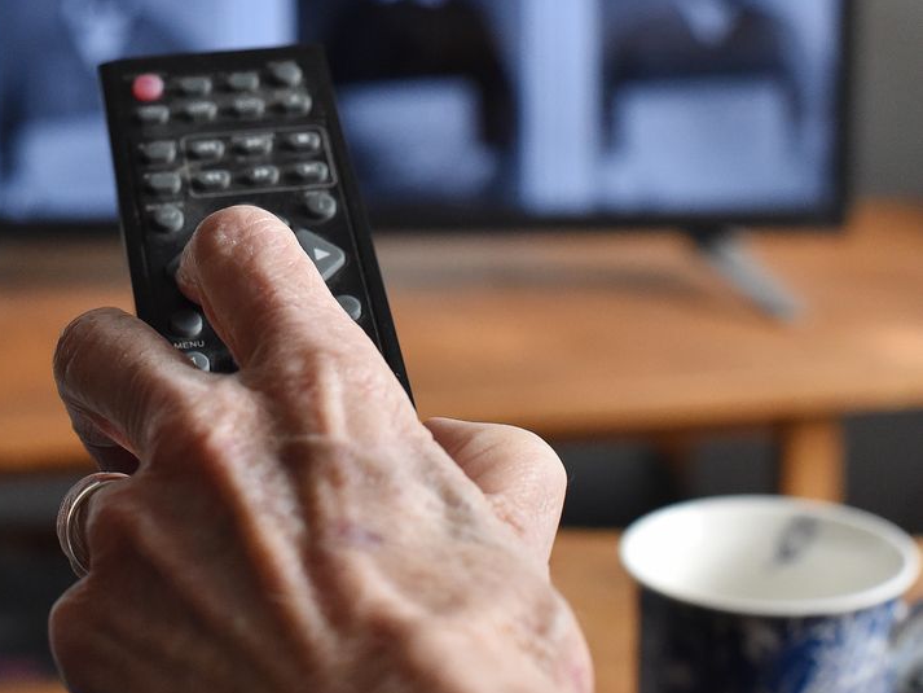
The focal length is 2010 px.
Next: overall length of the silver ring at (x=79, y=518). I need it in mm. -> approx. 21 mm
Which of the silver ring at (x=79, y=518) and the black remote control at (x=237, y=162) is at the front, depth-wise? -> the silver ring
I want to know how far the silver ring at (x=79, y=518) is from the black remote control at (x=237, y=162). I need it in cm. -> approx. 11.6 cm
